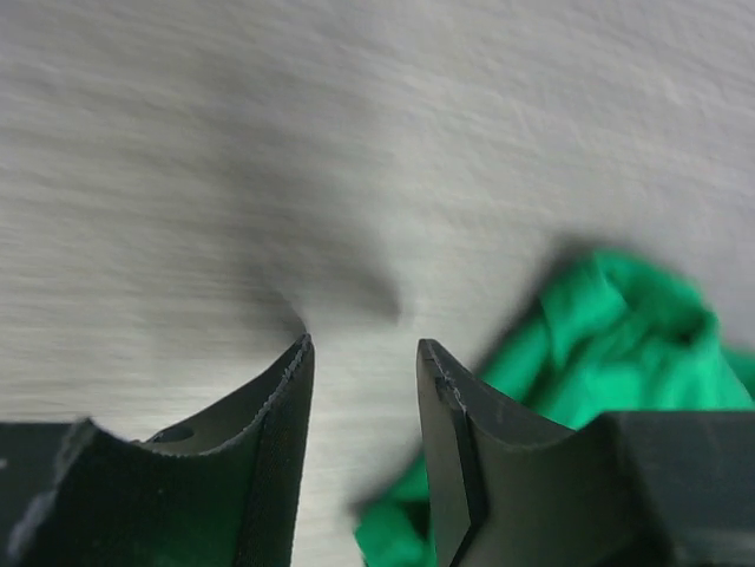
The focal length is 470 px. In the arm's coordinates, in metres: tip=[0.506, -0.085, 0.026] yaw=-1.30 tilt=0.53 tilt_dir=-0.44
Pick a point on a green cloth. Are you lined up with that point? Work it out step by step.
Green cloth: pixel (622, 336)
Where the gripper would land: (358, 327)
Offset right in the image ≈ 0.103 m
Offset up in the image ≈ -0.015 m
Image right, in the arm's axes = (cos(yaw), sin(yaw)) = (cos(-1.30), sin(-1.30)) = (0.267, -0.964)
Image up, in the arm's axes = (-sin(yaw), cos(yaw)) = (0.964, 0.267)
Move = offset right · image right + offset up · image up = 0.103 · (0.267, -0.964) + (-0.015) · (0.964, 0.267) = (0.013, -0.103) m
Target = tip + move = (0.506, -0.085) + (0.013, -0.103) = (0.519, -0.188) m
Distance to move = √(0.013² + (-0.103)²) = 0.104 m
Lined up (within 0.02 m)? 0.104 ≥ 0.02, so no
